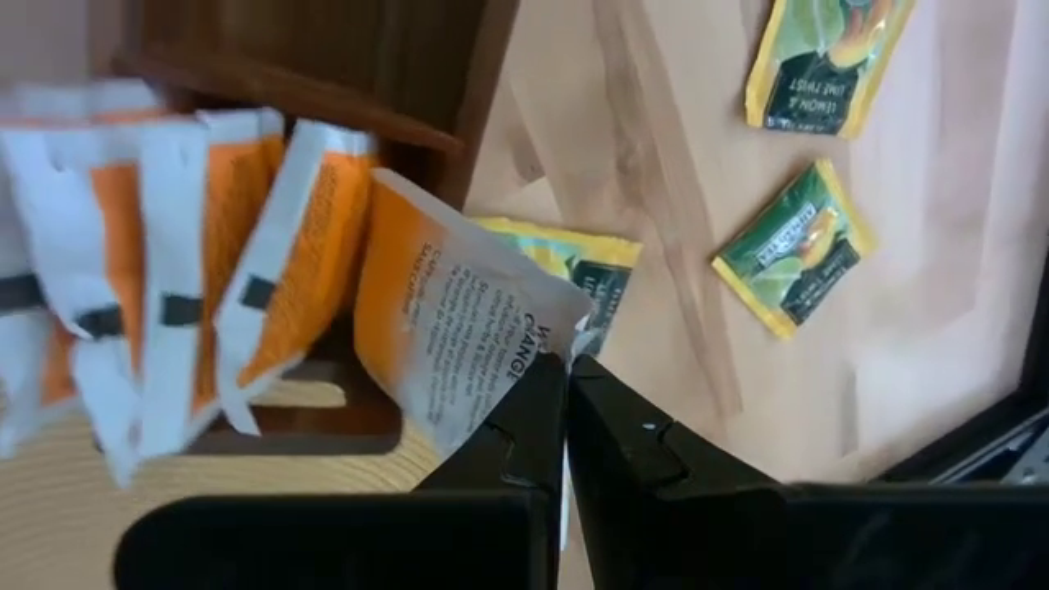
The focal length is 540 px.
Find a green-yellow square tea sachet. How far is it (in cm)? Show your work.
Position in the image: (807, 240)
Opposite edges: (745, 303), (850, 201)
Span in the image = √((850 − 745)² + (303 − 201)²) = 146 px
Real span ≈ 6.6 cm
Distance = focal length × real span / span in the image = 540 × 6.6 / 146 = 24.4 cm
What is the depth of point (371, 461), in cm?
22.4
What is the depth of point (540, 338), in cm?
10.8
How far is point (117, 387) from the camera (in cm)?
9.6
